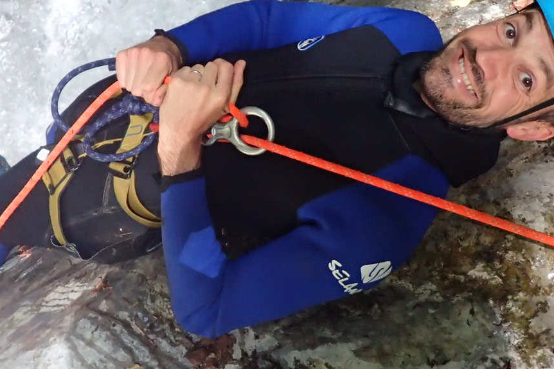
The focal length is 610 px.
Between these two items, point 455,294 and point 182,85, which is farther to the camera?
point 455,294

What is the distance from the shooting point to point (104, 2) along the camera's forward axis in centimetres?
526

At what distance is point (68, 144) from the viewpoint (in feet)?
9.47

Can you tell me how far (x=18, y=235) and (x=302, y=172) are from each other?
1887mm

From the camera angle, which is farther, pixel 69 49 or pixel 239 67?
pixel 69 49

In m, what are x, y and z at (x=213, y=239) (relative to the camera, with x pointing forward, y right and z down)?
(2.23, -0.24, 0.19)

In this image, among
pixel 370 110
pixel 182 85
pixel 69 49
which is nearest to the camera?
pixel 182 85

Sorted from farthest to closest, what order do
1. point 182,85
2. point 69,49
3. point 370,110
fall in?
point 69,49 → point 370,110 → point 182,85

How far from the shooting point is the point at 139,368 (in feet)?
8.47

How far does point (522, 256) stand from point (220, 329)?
1347 millimetres

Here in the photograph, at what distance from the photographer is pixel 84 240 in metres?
3.11

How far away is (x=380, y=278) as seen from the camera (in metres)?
2.40

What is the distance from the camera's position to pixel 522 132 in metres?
2.53

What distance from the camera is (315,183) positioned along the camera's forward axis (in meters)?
2.39

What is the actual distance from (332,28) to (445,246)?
1106 mm

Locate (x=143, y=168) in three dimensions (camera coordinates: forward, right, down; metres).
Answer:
(2.81, -0.63, -0.08)

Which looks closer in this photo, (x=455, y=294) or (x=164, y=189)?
(x=164, y=189)

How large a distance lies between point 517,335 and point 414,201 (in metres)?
0.75

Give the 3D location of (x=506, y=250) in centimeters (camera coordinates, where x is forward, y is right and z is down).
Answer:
(277, 98, 27)

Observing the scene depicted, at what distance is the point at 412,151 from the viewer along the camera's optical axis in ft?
8.04

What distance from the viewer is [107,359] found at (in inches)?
101

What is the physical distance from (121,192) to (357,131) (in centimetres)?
114

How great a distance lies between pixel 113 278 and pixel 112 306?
231mm
